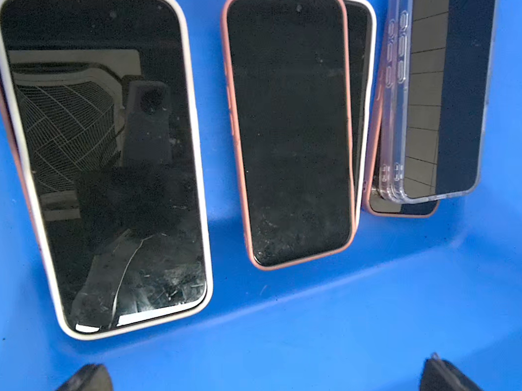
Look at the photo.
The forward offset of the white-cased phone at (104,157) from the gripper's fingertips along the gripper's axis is three inches.
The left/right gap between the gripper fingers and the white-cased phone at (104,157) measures three inches left.
